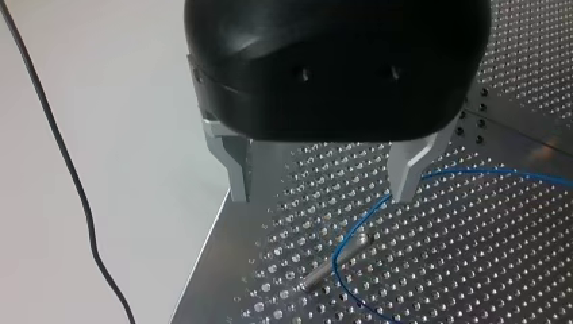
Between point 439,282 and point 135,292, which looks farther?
point 439,282

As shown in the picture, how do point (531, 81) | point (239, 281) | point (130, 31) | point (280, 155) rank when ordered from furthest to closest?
1. point (531, 81)
2. point (130, 31)
3. point (280, 155)
4. point (239, 281)

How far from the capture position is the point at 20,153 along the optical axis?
0.416 m

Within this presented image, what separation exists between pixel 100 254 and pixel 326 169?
25.8 cm

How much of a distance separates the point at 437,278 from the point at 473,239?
0.075 metres

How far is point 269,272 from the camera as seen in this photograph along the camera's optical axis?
0.422 m

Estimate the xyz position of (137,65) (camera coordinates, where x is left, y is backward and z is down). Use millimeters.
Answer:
(187, -501, -133)

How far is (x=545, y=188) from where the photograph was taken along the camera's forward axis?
56.2 centimetres

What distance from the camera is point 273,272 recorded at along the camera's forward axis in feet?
1.388

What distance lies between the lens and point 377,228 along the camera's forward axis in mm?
473

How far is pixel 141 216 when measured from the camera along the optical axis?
417mm

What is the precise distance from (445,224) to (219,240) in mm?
270

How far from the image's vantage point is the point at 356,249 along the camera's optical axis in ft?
1.006

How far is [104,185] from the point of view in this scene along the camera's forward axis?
16.64 inches

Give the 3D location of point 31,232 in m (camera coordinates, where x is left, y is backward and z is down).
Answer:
(0.244, -0.387, 0.055)

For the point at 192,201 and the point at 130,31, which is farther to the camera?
the point at 130,31

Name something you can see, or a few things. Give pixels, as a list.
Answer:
- post [350,251]

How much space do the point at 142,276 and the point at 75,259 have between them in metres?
0.063
